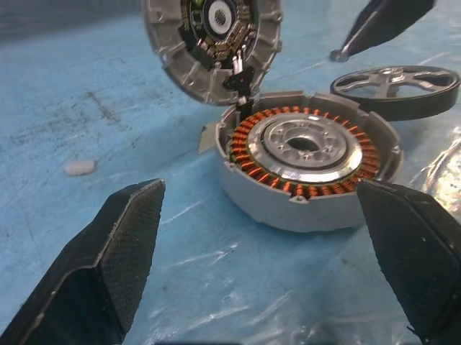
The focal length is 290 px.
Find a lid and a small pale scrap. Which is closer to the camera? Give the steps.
Lid: pixel (197, 36), depth ≈ 14.6 cm
Small pale scrap: pixel (75, 168), depth ≈ 16.9 cm
Comparison: 14.6 < 16.9
Answer: lid
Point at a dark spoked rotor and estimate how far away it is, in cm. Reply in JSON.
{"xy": [387, 83], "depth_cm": 19.9}
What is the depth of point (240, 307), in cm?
11.4
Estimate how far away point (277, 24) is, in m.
0.171
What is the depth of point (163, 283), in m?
0.121
